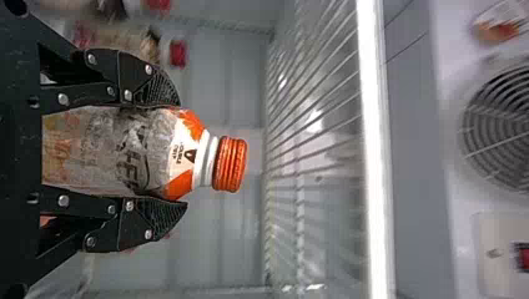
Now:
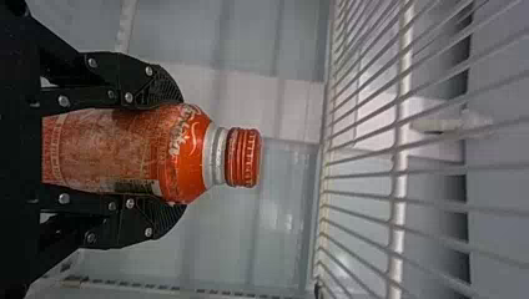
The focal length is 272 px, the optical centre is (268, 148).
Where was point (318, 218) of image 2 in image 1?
[265, 227]
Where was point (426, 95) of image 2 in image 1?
[337, 131]
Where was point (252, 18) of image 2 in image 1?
[207, 83]
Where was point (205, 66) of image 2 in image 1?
hidden
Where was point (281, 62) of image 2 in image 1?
[231, 115]
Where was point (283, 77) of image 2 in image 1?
[233, 125]
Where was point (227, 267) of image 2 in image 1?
[202, 270]
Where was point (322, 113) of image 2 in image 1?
[263, 152]
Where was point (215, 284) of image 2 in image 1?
[195, 284]
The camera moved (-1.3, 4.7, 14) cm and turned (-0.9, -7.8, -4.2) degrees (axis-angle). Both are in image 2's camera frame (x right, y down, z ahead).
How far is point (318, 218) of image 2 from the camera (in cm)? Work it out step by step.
Same point in image 1: (265, 227)
Lens distortion: small
Corrected for the turn = (265, 227) rotated by (0.9, 7.8, 4.2) degrees = (296, 224)
Shift in x = 296 - 318 = -22 px
Pixels from centre = 296 - 268 = 28 px
Depth = (focal length · move right - pixels from centre · move ahead) / shift = (272 · (-1.3) - 28 · 14) / (-22) = (-353.6 - 392) / (-22) = -745.6 / (-22) = 33.9 cm
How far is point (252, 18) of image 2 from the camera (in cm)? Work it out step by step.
Same point in image 1: (207, 83)
Lens distortion: small
Corrected for the turn = (207, 83) rotated by (0.9, 7.8, 4.2) degrees = (250, 77)
Shift in y = 77 - 18 = 59 px
Pixels from centre = 77 - 148 = -71 px
Depth = (focal length · move down - pixels from centre · move ahead) / shift = (272 · 4.7 - (-71) · 14) / 59 = (1278.4 - (-994)) / 59 = 2272.4 / 59 = 38.5 cm
